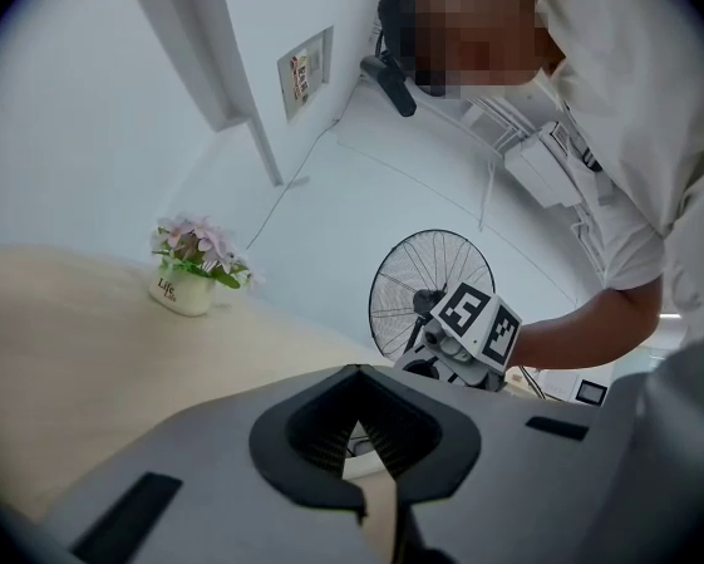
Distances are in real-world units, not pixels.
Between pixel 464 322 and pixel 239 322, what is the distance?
1.379 ft

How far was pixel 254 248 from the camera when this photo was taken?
1.418m

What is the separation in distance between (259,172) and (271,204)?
32.5 cm

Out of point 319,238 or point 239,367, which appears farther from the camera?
point 319,238

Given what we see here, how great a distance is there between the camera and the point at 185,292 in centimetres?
28.4

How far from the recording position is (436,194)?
1.652m

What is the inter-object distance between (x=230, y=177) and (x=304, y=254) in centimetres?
78.0

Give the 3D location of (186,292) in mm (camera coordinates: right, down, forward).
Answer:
(-307, 23, 286)

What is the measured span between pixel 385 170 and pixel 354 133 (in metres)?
0.474

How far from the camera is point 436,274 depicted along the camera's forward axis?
3.307 feet

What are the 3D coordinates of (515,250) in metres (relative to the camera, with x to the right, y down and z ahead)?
(2.012, -0.359, 1.875)

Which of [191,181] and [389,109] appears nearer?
[191,181]

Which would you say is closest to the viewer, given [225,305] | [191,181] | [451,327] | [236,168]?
[451,327]

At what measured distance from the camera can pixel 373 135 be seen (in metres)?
1.512

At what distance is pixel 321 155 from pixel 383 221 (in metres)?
0.817

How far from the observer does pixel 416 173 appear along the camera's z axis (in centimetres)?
160.6

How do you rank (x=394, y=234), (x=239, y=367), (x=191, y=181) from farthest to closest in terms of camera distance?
1. (x=394, y=234)
2. (x=191, y=181)
3. (x=239, y=367)

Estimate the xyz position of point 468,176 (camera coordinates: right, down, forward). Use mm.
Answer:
(1290, -1149, 1699)

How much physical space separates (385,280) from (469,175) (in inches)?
69.96

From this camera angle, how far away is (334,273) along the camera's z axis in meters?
1.549

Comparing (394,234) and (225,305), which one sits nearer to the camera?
(225,305)

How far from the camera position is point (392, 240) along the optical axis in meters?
1.612

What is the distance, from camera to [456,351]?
184 mm
